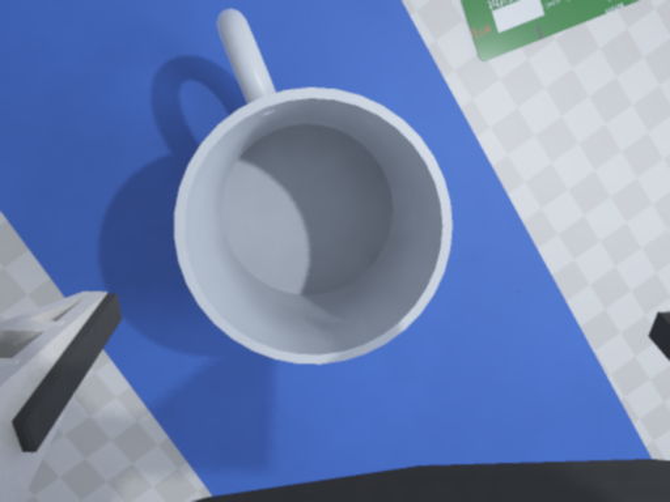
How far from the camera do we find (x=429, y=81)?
241 millimetres

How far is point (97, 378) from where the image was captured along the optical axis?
250mm

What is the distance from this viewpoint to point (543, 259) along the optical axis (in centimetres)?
25.9

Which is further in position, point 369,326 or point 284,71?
point 284,71

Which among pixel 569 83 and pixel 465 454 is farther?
pixel 465 454

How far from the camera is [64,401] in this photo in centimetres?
7.5

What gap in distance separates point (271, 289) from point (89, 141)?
0.10m

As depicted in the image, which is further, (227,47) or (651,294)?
(651,294)

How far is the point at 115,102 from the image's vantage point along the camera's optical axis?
23.1 cm

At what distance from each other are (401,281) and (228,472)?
0.475 ft

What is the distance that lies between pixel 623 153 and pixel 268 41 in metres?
0.18

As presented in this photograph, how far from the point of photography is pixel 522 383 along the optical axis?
0.27m

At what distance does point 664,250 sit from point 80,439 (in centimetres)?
30.6

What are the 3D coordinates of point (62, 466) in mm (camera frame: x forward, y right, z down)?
(255, -134, 106)

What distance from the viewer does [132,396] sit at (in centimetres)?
25.2

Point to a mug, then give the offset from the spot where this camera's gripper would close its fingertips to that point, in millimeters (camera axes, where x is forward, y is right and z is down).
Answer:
(309, 217), offset (148, -21, -27)

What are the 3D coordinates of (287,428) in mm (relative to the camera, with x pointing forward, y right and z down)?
(260, -24, 89)

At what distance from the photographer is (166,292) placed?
245mm
